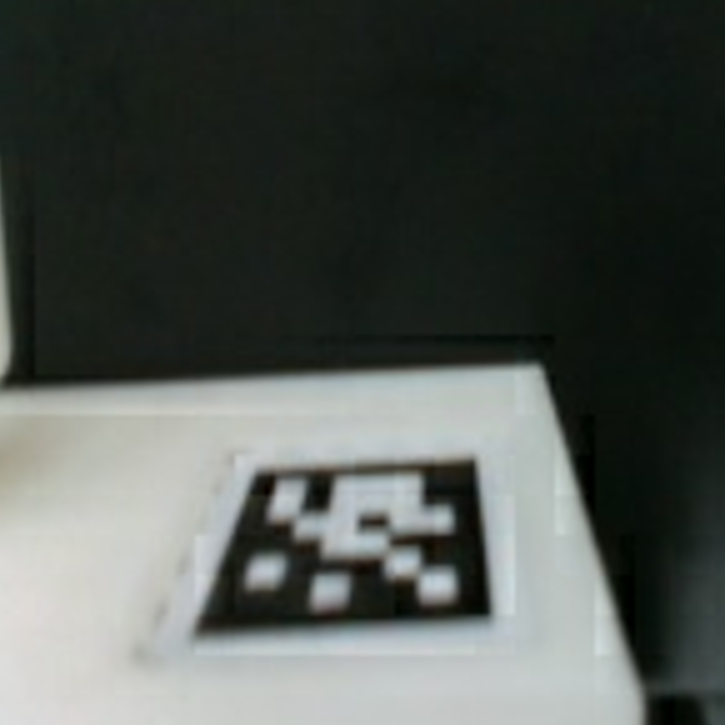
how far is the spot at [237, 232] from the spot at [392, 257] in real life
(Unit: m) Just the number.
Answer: 0.017
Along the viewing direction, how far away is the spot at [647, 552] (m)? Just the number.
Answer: 0.089
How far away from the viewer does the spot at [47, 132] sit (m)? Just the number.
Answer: 0.087
